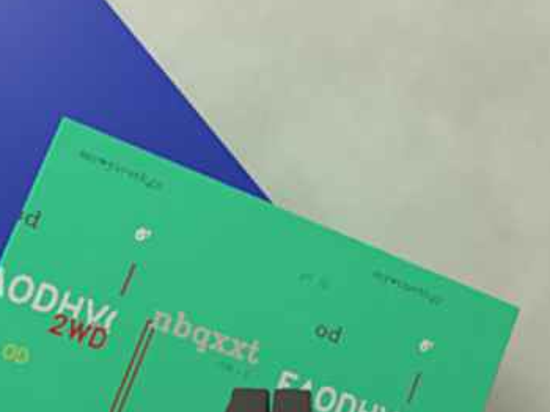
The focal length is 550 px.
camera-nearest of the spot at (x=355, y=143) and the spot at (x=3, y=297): The spot at (x=3, y=297).
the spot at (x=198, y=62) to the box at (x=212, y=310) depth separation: 9.3 centimetres.
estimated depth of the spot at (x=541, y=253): 26.7 centimetres.
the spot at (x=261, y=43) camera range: 25.4 centimetres.
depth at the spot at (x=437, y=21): 26.7 centimetres.
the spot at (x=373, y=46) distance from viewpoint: 26.2 centimetres.
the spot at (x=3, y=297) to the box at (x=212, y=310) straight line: 5.6 centimetres.
